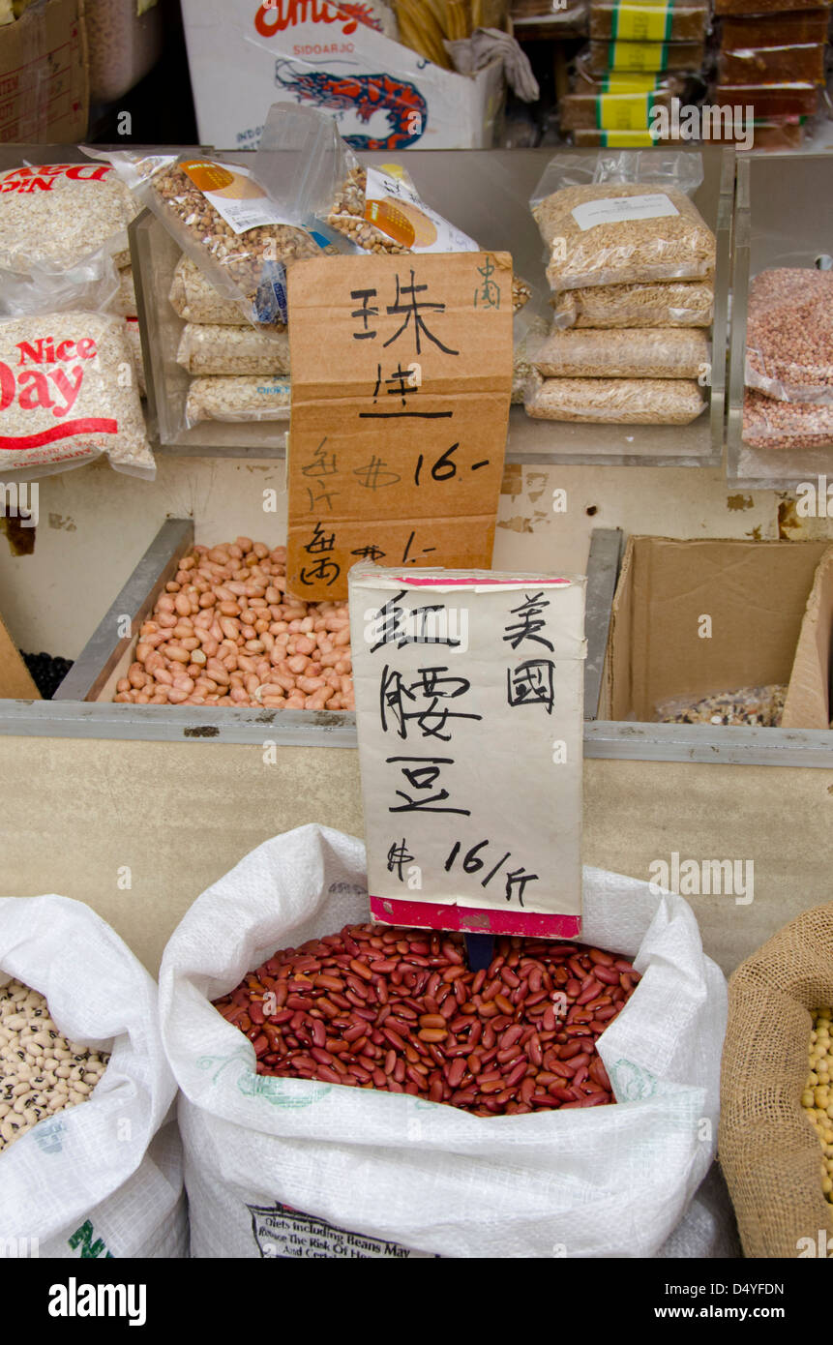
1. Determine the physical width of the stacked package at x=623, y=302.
0.15m
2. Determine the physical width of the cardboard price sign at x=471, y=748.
0.17m
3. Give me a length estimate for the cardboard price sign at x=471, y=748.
0.28m
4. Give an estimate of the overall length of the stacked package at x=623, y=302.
0.26m
